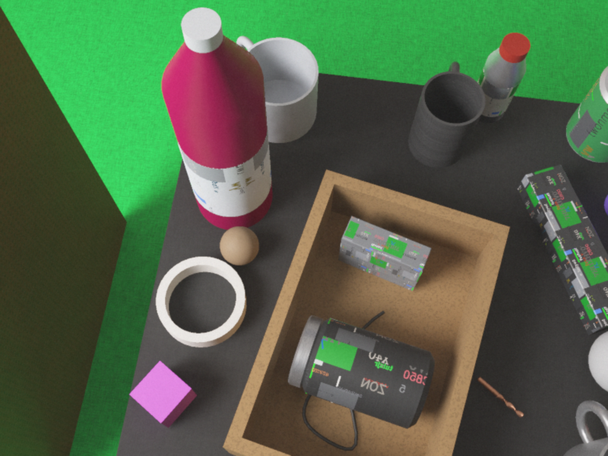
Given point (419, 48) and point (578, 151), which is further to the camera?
point (419, 48)

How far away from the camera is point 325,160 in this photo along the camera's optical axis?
0.839 metres

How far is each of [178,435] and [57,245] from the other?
0.534m

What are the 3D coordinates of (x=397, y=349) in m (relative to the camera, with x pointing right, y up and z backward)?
(0.089, -0.117, -0.677)

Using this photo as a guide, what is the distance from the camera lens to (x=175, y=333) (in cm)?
73.5

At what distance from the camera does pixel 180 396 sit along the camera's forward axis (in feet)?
2.272

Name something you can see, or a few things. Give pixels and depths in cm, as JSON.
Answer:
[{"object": "bottle", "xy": [220, 122], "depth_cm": 58.7}, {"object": "mug", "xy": [449, 106], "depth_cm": 82.9}]

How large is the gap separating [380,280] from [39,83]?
57.3cm

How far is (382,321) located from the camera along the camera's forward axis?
76.4 cm

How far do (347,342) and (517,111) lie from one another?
0.387m

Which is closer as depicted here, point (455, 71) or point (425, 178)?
point (455, 71)

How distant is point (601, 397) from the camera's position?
29.06 inches

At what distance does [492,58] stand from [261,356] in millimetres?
412

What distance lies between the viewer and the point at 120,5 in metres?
1.721

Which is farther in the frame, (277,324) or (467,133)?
(467,133)

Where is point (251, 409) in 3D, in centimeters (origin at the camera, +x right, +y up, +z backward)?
(-4.9, -16.9, -65.7)

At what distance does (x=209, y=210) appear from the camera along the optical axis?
2.516 ft

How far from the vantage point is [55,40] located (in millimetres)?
1681
